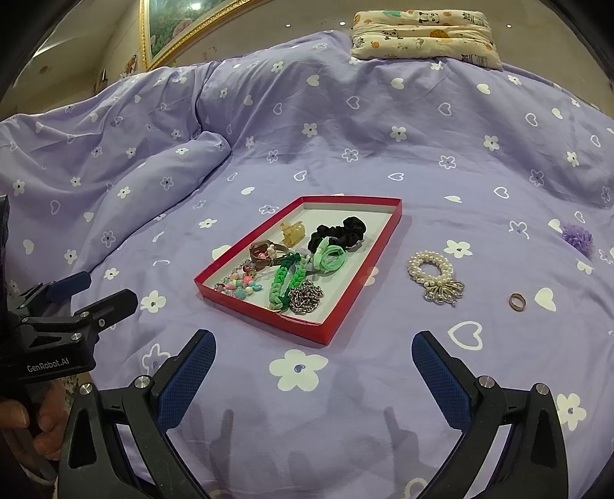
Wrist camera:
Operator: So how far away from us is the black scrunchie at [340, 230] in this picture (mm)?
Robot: 347 mm
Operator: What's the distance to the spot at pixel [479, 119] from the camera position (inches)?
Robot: 15.2 in
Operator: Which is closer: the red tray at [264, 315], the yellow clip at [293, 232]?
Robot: the red tray
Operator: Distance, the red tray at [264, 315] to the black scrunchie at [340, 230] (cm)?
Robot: 18.1 cm
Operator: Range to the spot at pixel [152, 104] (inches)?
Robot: 24.1 in
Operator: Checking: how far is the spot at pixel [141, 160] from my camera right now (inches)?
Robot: 24.5 in
